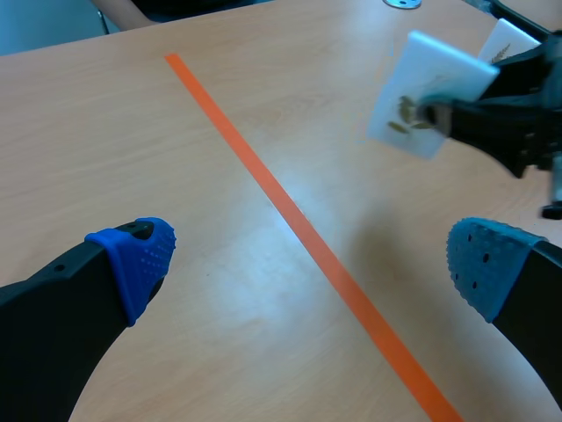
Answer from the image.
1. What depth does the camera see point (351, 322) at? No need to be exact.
28 cm
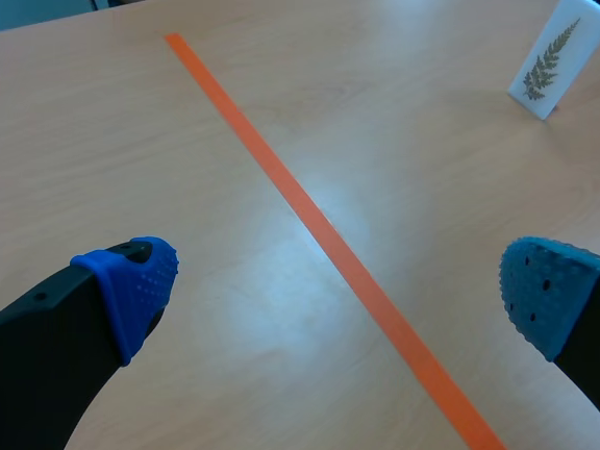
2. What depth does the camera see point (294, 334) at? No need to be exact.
29 cm
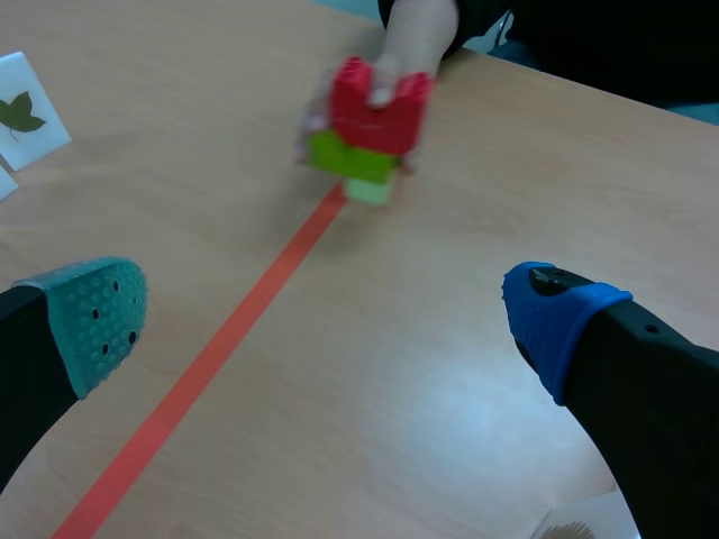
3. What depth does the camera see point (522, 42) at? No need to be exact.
73 cm
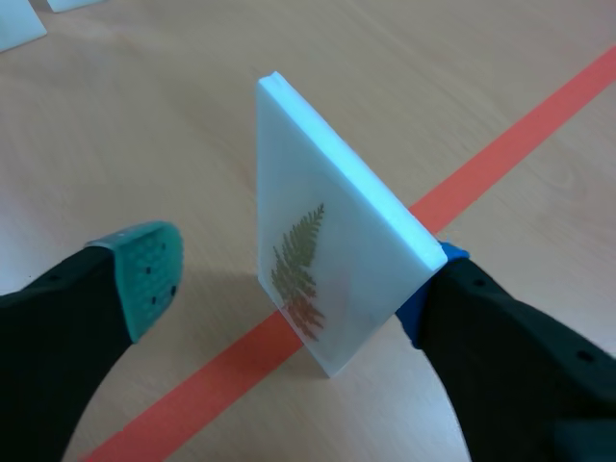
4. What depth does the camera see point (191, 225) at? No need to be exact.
20 cm
